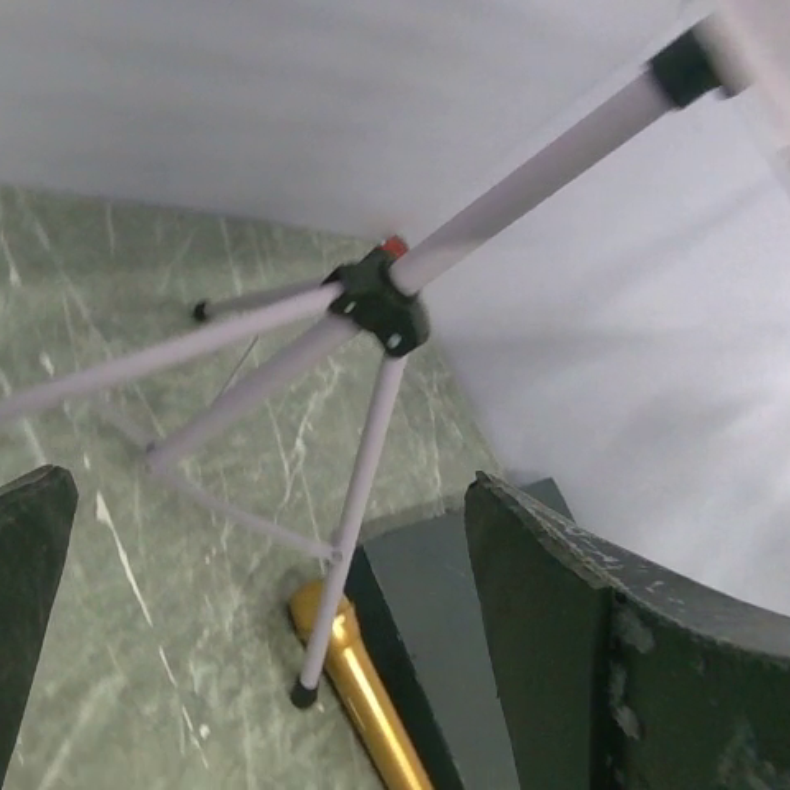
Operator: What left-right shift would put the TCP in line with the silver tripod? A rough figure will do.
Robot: right by 4 centimeters
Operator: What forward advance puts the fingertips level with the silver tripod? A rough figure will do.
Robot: around 18 centimeters
